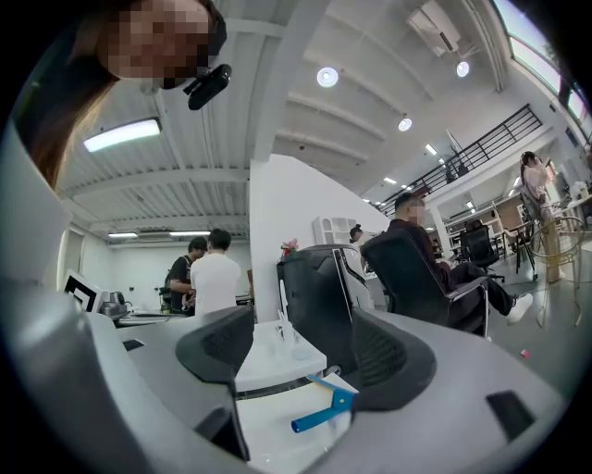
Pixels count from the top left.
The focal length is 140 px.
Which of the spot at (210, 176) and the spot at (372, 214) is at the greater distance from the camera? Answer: spot at (372, 214)
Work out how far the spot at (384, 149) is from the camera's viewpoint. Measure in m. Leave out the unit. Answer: 5.32
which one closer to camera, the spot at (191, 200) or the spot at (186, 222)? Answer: spot at (191, 200)
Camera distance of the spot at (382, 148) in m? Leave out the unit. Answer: 5.39
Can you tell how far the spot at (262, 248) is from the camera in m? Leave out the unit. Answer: 1.46
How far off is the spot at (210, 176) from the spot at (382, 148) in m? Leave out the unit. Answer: 7.22
